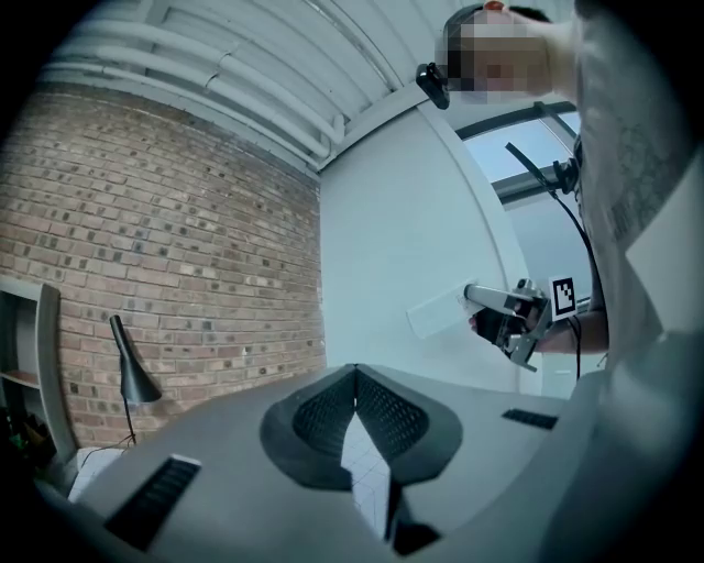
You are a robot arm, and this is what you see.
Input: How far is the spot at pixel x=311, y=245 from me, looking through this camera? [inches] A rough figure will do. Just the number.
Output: 47
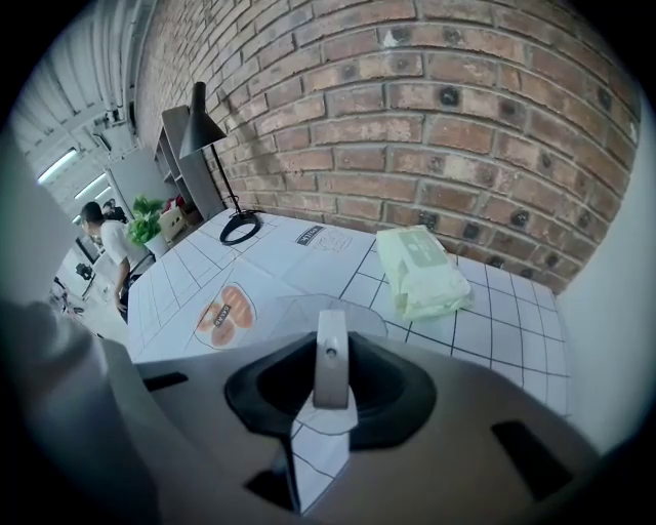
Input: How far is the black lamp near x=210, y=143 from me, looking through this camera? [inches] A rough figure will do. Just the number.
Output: 11
